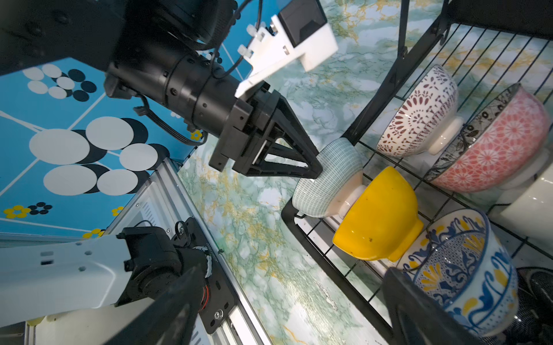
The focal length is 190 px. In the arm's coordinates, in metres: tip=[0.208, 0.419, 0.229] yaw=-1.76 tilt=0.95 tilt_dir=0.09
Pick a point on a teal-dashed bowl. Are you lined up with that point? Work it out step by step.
Teal-dashed bowl: pixel (329, 175)
Where the gripper would land, going straight down: (343, 270)
Gap right in the picture ≈ 0.009 m (measured in the arm's xy plane; from this camera angle, the point appears left of the landing spot)
Gap up in the picture ≈ 0.092 m
Picture right, in the arm's axes = (cos(yaw), sin(yaw)) = (cos(-1.76), sin(-1.76)) = (-0.188, -0.982)
Picture up, in the arm's axes = (-sin(yaw), cos(yaw)) = (0.982, -0.188)
Move = gap right · picture right + gap up · picture up = 0.009 · (-0.188, -0.982) + 0.092 · (0.982, -0.188) = (0.089, -0.026) m
Target = tip + move = (0.208, 0.419) + (0.089, -0.026) = (0.297, 0.393) m
Distance to move = √(0.089² + (-0.026)²) = 0.093 m
Lined up (within 0.02 m)? 0.093 ≥ 0.02, so no
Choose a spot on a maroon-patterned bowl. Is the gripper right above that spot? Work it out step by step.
Maroon-patterned bowl: pixel (425, 113)
Where the gripper would land, going straight down: (343, 270)
Gap right in the picture ≈ 0.114 m
Gap up in the picture ≈ 0.140 m
Picture right, in the arm's axes = (cos(yaw), sin(yaw)) = (cos(-1.76), sin(-1.76)) = (-0.188, -0.982)
Picture up, in the arm's axes = (-sin(yaw), cos(yaw)) = (0.982, -0.188)
Move = gap right · picture right + gap up · picture up = 0.114 · (-0.188, -0.982) + 0.140 · (0.982, -0.188) = (0.116, -0.138) m
Target = tip + move = (0.208, 0.419) + (0.116, -0.138) = (0.324, 0.281) m
Distance to move = √(0.116² + (-0.138)²) = 0.180 m
Lined up (within 0.02 m)? 0.180 ≥ 0.02, so no
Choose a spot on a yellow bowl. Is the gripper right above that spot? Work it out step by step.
Yellow bowl: pixel (380, 214)
Where the gripper would land, going straight down: (343, 270)
Gap right in the picture ≈ 0.055 m
Gap up in the picture ≈ 0.048 m
Picture right, in the arm's axes = (cos(yaw), sin(yaw)) = (cos(-1.76), sin(-1.76)) = (-0.188, -0.982)
Picture up, in the arm's axes = (-sin(yaw), cos(yaw)) = (0.982, -0.188)
Move = gap right · picture right + gap up · picture up = 0.055 · (-0.188, -0.982) + 0.048 · (0.982, -0.188) = (0.037, -0.063) m
Target = tip + move = (0.208, 0.419) + (0.037, -0.063) = (0.245, 0.356) m
Distance to move = √(0.037² + (-0.063)²) = 0.073 m
Lined up (within 0.02 m)? 0.073 ≥ 0.02, so no
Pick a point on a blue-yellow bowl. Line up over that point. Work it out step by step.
Blue-yellow bowl: pixel (460, 262)
Where the gripper would land, going straight down: (343, 270)
Gap right in the picture ≈ 0.127 m
Gap up in the picture ≈ 0.008 m
Picture right, in the arm's axes = (cos(yaw), sin(yaw)) = (cos(-1.76), sin(-1.76)) = (-0.188, -0.982)
Picture up, in the arm's axes = (-sin(yaw), cos(yaw)) = (0.982, -0.188)
Move = gap right · picture right + gap up · picture up = 0.127 · (-0.188, -0.982) + 0.008 · (0.982, -0.188) = (-0.016, -0.126) m
Target = tip + move = (0.208, 0.419) + (-0.016, -0.126) = (0.192, 0.293) m
Distance to move = √((-0.016)² + (-0.126)²) = 0.127 m
Lined up already (within 0.02 m)? 0.127 ≥ 0.02, so no
